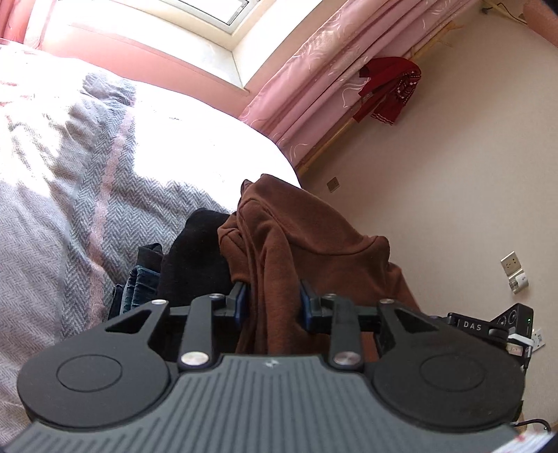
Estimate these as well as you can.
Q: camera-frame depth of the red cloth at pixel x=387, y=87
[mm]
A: It's roughly 1191 millimetres from the lens.
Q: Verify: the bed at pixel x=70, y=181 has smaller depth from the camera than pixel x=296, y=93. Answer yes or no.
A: Yes.
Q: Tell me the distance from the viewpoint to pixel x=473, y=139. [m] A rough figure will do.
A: Looks like 0.94 metres.
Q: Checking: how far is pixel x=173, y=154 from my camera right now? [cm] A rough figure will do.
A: 50 centimetres or so.
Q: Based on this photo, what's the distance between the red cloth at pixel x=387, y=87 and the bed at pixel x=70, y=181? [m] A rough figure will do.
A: Best guess: 1.46 metres.
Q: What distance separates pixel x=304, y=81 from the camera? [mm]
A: Its depth is about 1191 millimetres.
